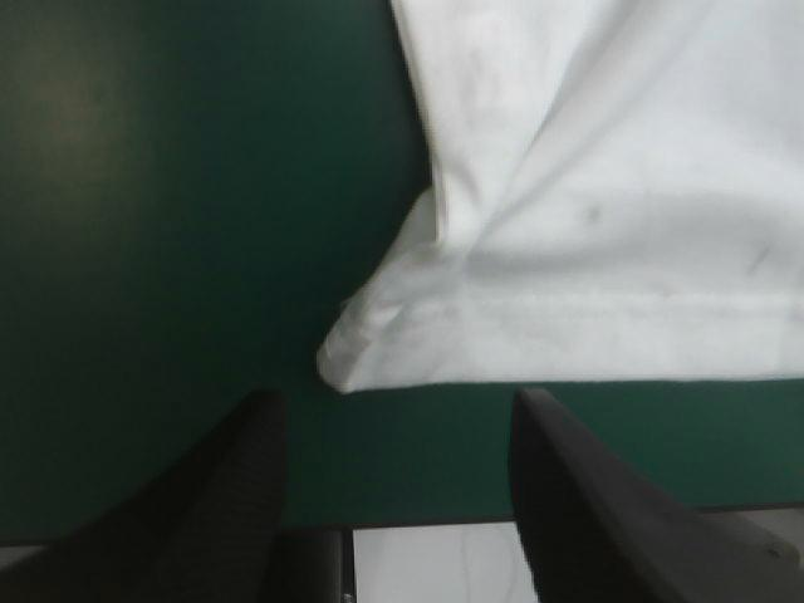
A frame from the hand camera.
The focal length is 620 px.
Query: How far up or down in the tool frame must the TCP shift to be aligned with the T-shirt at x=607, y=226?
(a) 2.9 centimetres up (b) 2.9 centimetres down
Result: (a) 2.9 centimetres up
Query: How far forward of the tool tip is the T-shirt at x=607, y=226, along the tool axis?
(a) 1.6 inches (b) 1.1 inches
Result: (a) 1.6 inches
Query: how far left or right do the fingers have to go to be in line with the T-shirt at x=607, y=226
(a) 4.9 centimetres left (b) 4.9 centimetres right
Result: (b) 4.9 centimetres right
